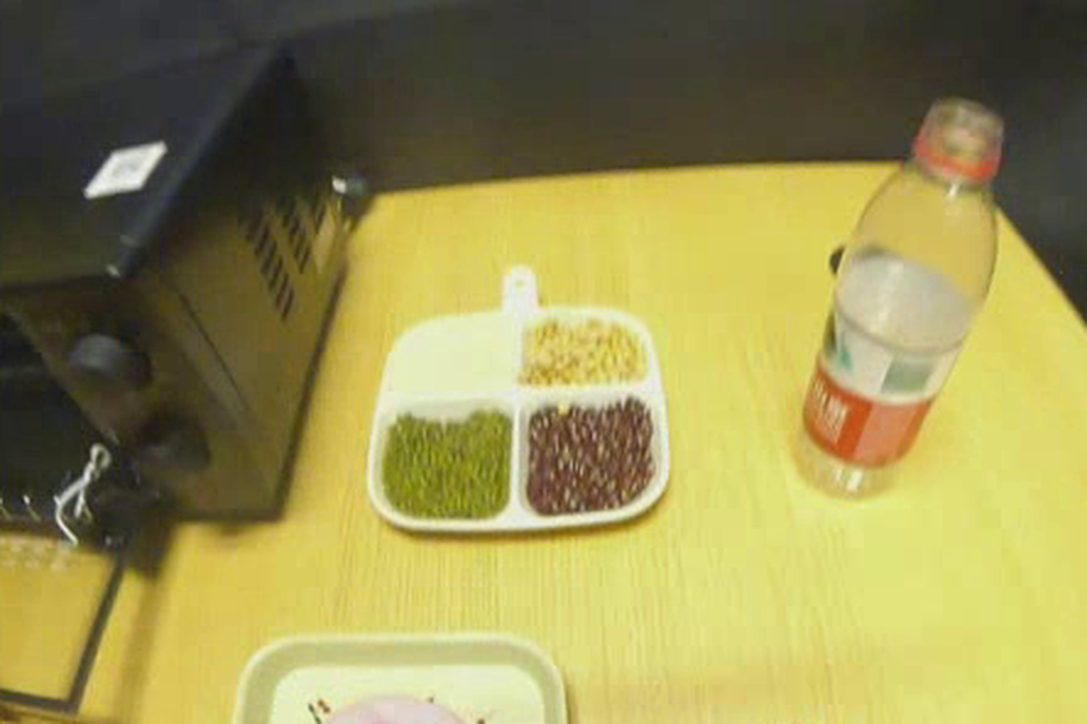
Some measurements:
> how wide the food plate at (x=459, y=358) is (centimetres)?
15.9 cm.
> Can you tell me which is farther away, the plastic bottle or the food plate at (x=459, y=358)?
The food plate.
